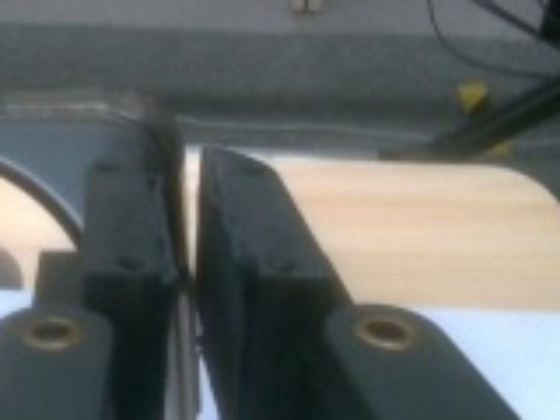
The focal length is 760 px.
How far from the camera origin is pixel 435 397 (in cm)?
6.6

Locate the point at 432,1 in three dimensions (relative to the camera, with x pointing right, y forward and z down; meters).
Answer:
(0.313, 1.705, -0.445)

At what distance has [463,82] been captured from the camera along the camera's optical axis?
1512mm

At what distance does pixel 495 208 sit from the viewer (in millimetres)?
353

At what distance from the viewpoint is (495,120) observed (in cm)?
123.6

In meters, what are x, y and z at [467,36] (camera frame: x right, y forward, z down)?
(0.361, 1.618, -0.348)

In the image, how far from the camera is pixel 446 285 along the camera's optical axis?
31.9cm

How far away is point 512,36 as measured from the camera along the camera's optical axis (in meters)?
1.632

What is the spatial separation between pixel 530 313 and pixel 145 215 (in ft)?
0.759

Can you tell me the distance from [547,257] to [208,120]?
1065 millimetres

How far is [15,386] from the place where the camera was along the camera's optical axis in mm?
60

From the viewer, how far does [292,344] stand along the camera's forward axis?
0.258 ft

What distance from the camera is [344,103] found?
1435 mm

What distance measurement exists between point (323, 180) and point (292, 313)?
272mm

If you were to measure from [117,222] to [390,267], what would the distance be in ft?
0.793

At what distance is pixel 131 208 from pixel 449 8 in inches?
66.81

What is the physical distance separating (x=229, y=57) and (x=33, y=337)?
1464 millimetres

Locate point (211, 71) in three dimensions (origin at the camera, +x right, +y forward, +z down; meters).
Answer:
(-0.132, 1.460, -0.265)
